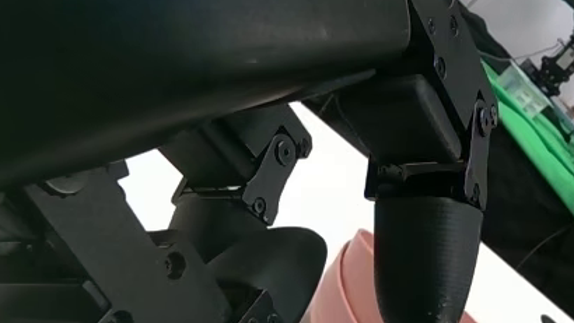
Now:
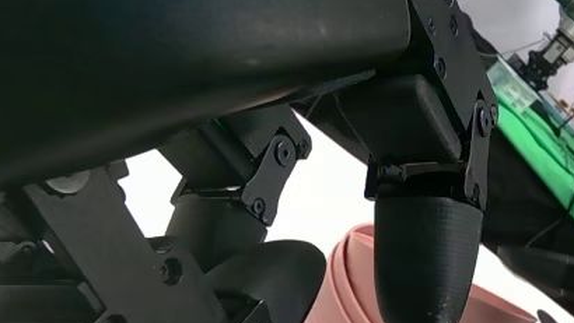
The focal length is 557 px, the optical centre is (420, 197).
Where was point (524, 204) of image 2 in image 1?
[532, 210]
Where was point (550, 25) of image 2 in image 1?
[564, 32]
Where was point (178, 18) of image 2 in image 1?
on the gripper
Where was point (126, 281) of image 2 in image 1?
on the gripper
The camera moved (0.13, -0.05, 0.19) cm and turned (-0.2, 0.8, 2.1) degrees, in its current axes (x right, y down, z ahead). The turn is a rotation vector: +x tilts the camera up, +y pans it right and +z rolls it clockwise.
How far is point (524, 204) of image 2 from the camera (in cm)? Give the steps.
In image 1: (532, 210)
Lens distortion: small
Corrected for the turn = (532, 210) rotated by (0.2, -0.8, -2.1) degrees = (524, 204)
Disparity in x = 524 - 524 = 0 px, too small to triangulate
Depth by eye ≈ 107.8 cm
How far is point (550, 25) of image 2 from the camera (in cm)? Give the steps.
In image 1: (564, 32)
Lens distortion: small
Corrected for the turn = (564, 32) rotated by (0.2, -0.8, -2.1) degrees = (550, 25)
Disparity in x = 550 - 550 = 0 px, too small to triangulate
Depth by eye ≈ 208.9 cm
